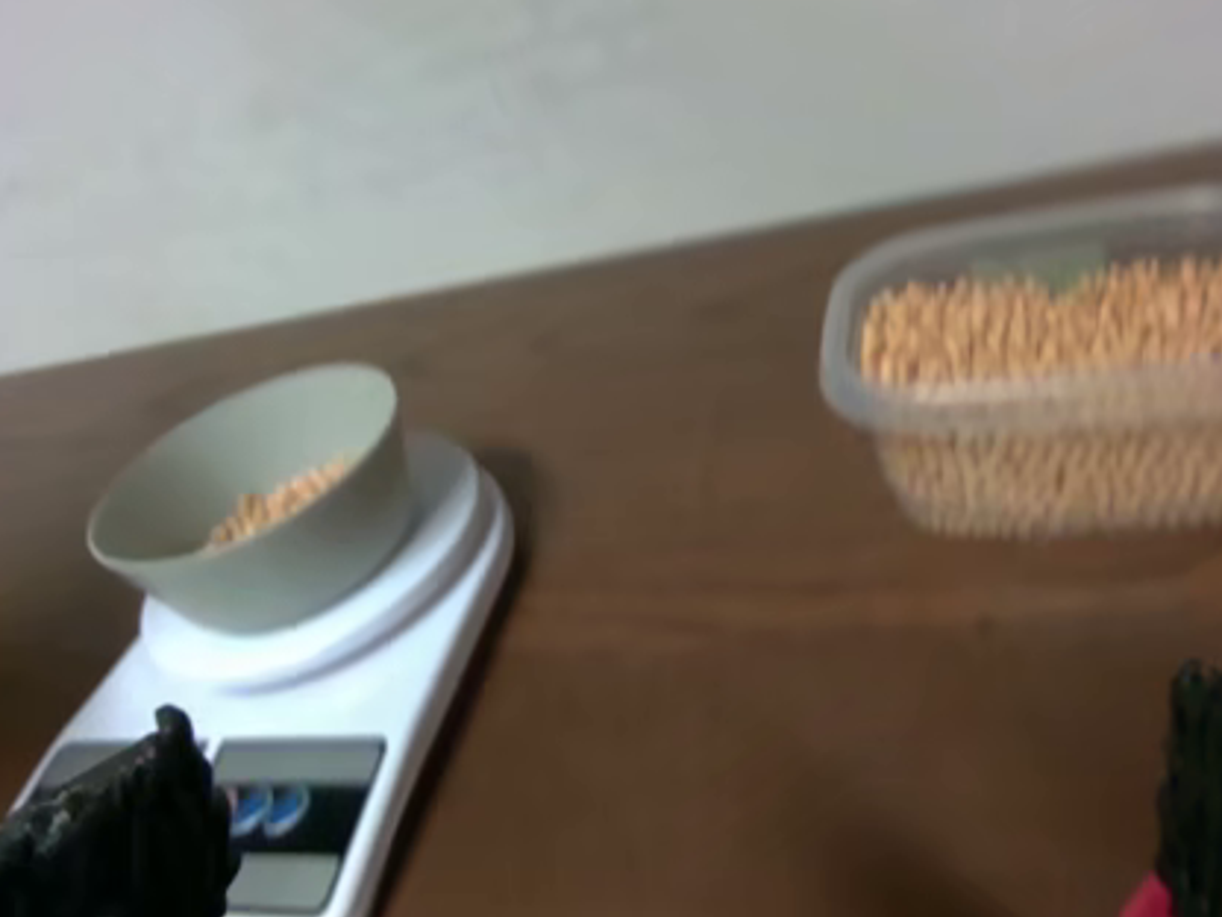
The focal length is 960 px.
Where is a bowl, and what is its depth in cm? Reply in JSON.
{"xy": [315, 415], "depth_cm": 39.4}
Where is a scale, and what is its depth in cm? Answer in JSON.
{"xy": [315, 698], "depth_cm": 32.5}
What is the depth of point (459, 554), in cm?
35.5
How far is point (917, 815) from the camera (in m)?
0.26
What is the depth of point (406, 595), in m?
0.34
